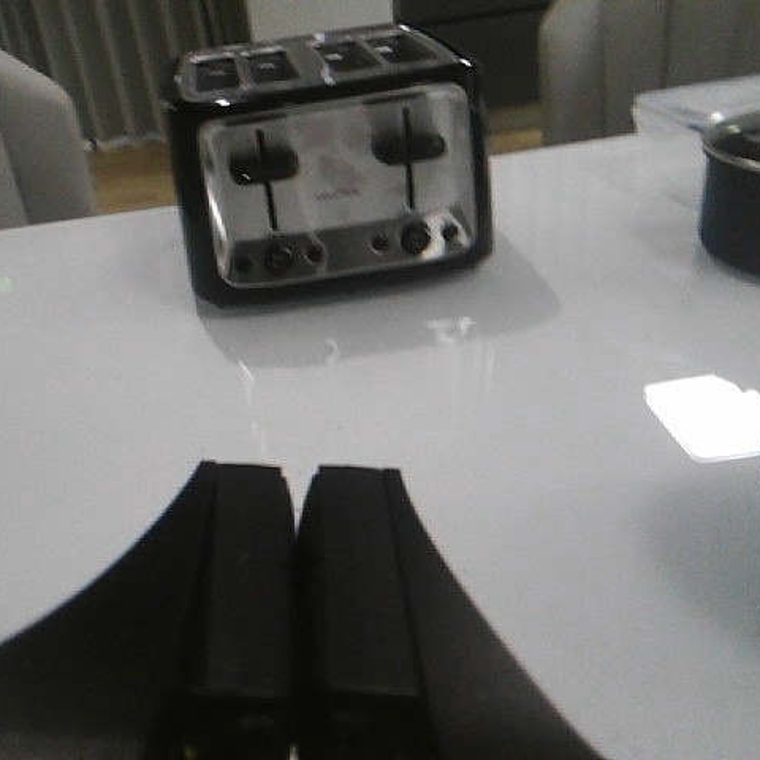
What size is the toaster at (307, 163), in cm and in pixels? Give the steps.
Real size ≈ 24.6 cm
Edges: (176, 182), (483, 139)
Size in the image = √((483 - 176)² + (182 - 139)²) = 310 px
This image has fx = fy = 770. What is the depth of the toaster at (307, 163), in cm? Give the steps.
Depth = focal length · real size / size in the image = 770 · 24.6 / 310 = 61.1 cm
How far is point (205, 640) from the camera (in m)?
0.080
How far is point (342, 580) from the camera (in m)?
0.089
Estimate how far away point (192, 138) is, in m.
0.597
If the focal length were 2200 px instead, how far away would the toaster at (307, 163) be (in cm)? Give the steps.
Depth = focal length · real size / size in the image = 2200 · 24.6 / 310 = 174.6 cm
